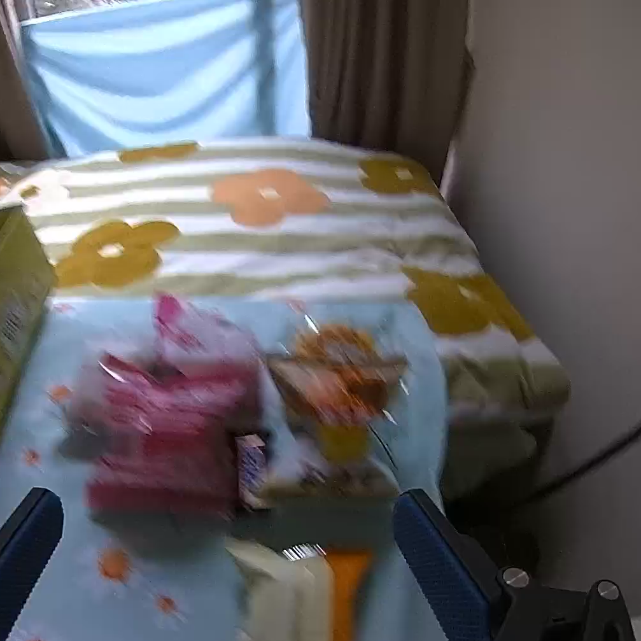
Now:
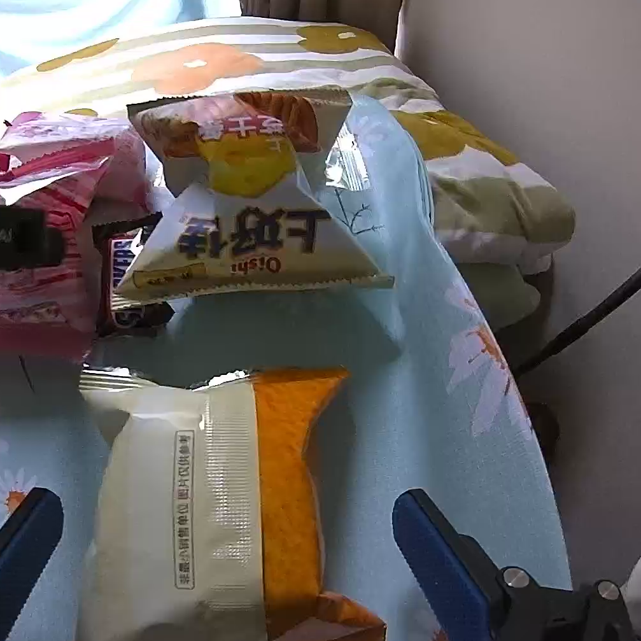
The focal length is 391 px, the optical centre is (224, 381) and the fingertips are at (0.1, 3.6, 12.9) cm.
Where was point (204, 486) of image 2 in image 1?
[306, 612]
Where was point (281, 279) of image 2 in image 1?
[347, 500]
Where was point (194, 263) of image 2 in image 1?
[304, 490]
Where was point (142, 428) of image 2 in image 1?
[276, 583]
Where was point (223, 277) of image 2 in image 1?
[317, 497]
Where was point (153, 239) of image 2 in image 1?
[282, 471]
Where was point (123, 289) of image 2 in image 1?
[259, 494]
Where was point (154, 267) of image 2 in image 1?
[282, 490]
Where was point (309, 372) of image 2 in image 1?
[352, 552]
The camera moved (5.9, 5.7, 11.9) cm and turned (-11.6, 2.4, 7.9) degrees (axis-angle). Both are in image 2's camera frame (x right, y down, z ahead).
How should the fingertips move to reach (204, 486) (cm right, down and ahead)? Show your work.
In image 1: (306, 612)
Lens distortion: too large to triangulate
Estimated depth ≈ 9.9 cm
Right of the camera = (x - centre x) * depth / focal length = (204 - 224) * 9.9 / 391 = -0.5 cm
Down from the camera = (y - centre y) * depth / focal length = (486 - 381) * 9.9 / 391 = 2.7 cm
From the fingertips = (right, down, depth) - fingertips = (-0.5, 2.7, 9.9) - (0.1, 3.6, 12.9) = (-0.6, -0.9, -3.0) cm
Between the fingers? maybe
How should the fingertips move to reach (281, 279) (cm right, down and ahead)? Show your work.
In image 1: (347, 500)
Lens distortion: too large to triangulate
Estimated depth ≈ 14.5 cm
Right of the camera = (x - centre x) * depth / focal length = (281 - 224) * 14.5 / 391 = 2.1 cm
Down from the camera = (y - centre y) * depth / focal length = (279 - 381) * 14.5 / 391 = -3.8 cm
From the fingertips = (right, down, depth) - fingertips = (2.1, -3.8, 14.5) - (0.1, 3.6, 12.9) = (2.0, -7.4, 1.6) cm
Between the fingers? no
